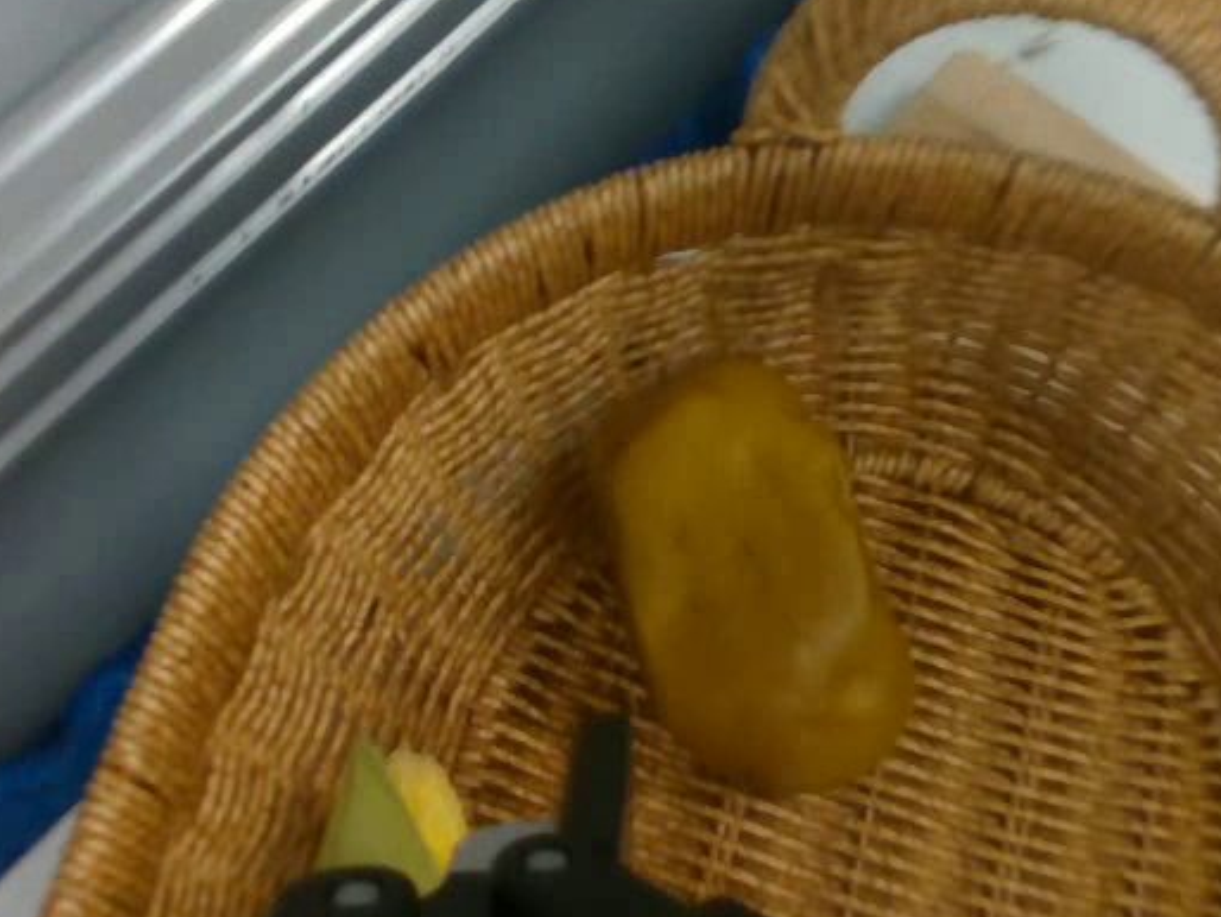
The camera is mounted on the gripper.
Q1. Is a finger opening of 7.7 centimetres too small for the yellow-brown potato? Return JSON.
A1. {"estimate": false}

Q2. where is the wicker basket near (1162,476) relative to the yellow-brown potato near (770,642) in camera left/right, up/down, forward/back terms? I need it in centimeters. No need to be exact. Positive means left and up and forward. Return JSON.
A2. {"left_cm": -8, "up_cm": 3, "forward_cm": 3}

